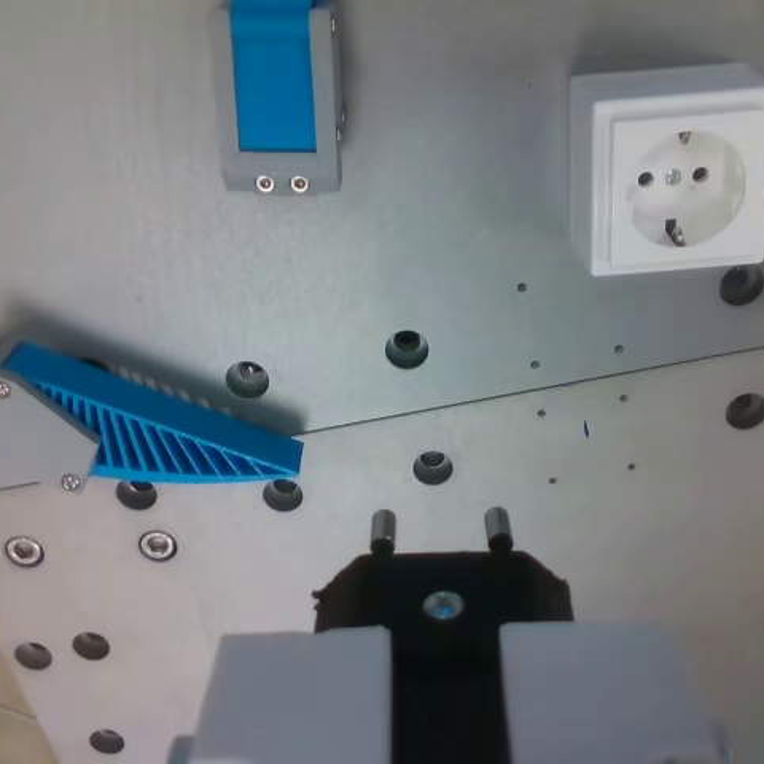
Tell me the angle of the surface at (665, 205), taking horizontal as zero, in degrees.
8

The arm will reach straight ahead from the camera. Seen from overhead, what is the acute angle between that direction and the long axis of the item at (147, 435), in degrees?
70

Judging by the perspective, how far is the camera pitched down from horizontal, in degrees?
62

